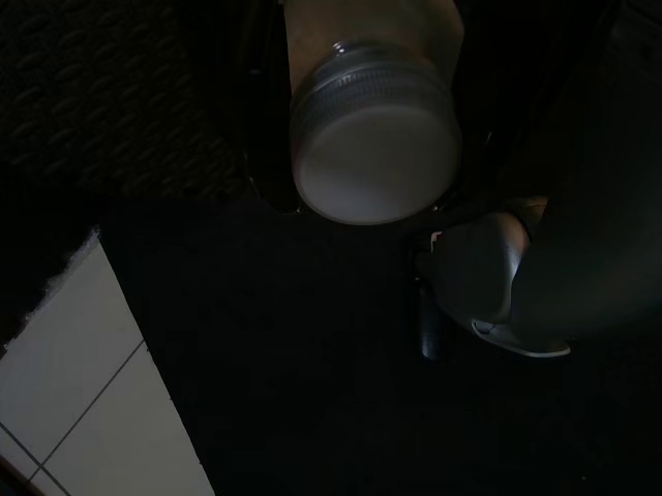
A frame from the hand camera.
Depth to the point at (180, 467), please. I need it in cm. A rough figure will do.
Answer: 61 centimetres
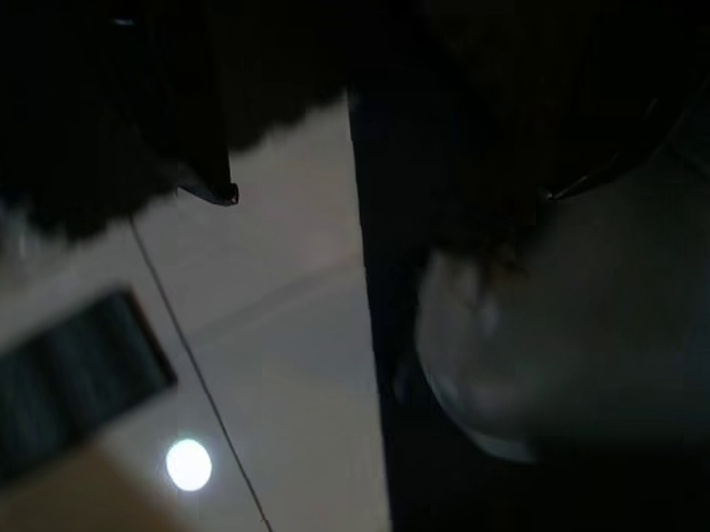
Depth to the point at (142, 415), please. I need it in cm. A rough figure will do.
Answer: 55 centimetres
